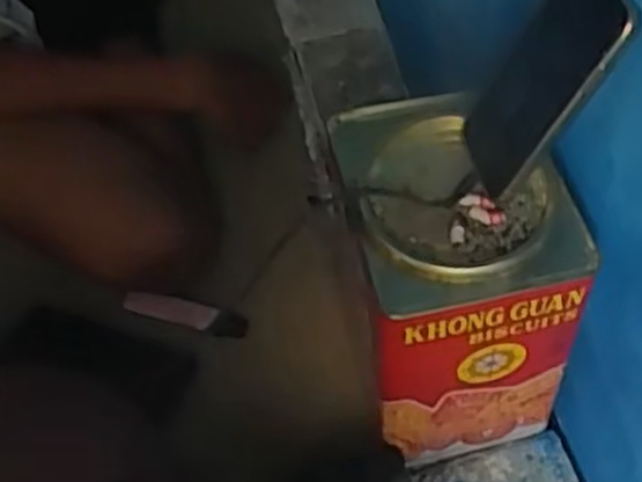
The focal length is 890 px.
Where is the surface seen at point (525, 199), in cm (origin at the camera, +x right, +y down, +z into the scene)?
(13.3, -2.7, 56.3)

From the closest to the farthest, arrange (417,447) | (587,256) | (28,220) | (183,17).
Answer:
(587,256), (417,447), (28,220), (183,17)

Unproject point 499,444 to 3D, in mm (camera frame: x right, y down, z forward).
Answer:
(145, 165, 704)

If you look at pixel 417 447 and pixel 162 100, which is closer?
pixel 417 447

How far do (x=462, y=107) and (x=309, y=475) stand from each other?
305 mm

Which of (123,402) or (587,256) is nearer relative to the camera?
(587,256)

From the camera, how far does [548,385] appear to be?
2.091ft

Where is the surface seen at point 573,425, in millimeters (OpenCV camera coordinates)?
(204, 150, 693)

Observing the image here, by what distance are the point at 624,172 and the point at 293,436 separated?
1.149 feet

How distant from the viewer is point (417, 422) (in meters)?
0.63

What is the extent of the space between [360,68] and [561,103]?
53.6 centimetres

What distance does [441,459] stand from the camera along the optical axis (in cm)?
70.6

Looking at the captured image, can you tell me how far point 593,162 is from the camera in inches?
21.10

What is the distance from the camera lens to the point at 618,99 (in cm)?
46.4

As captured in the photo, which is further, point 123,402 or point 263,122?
point 263,122

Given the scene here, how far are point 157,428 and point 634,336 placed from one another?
361 mm

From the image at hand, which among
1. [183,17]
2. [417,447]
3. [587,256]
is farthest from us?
[183,17]

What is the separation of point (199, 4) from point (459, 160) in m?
0.54

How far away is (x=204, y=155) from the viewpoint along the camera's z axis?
2.554 ft

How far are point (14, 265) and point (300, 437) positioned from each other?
30.0cm

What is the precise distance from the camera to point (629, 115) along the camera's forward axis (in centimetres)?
45.8

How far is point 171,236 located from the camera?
30.11 inches

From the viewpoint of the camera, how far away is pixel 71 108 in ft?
2.60
